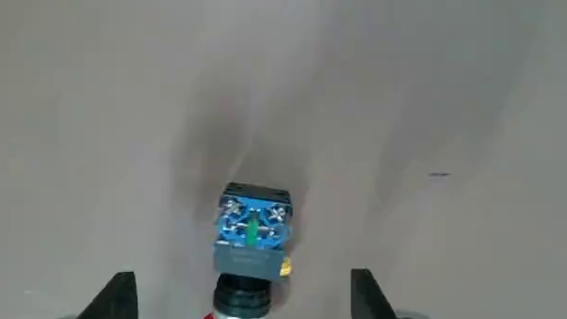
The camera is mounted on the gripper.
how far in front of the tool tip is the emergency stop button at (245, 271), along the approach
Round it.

about 2 cm

